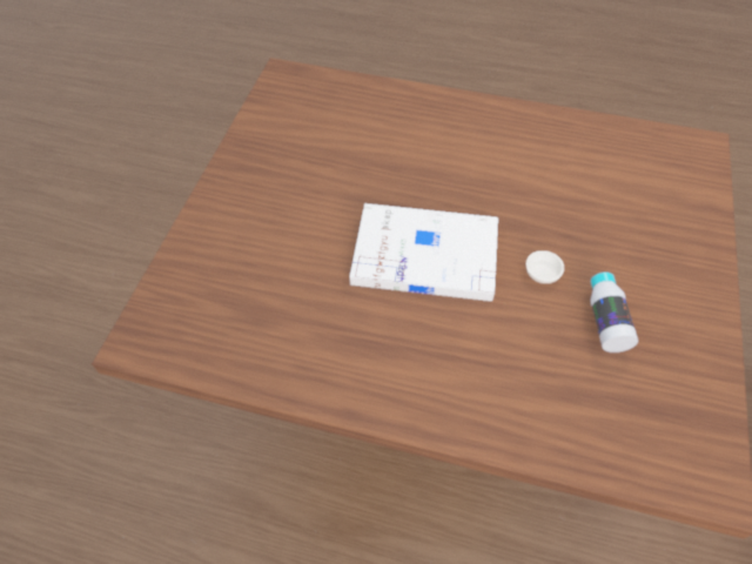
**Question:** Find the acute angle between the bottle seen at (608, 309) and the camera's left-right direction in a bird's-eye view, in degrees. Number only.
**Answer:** 89

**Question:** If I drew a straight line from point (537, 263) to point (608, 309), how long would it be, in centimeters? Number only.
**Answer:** 12.7

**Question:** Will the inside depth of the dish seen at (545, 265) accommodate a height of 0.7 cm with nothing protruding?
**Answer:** yes

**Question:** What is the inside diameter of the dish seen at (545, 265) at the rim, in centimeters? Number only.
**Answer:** 4.7

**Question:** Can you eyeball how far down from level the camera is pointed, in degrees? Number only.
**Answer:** 55

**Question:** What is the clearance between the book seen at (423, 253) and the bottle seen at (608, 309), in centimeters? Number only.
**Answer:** 12.7

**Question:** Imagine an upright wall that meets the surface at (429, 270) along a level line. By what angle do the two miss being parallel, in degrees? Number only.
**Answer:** 90

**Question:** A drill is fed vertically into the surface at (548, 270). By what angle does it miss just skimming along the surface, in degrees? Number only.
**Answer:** 89

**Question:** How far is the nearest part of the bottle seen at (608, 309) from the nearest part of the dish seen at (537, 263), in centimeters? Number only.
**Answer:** 3.8

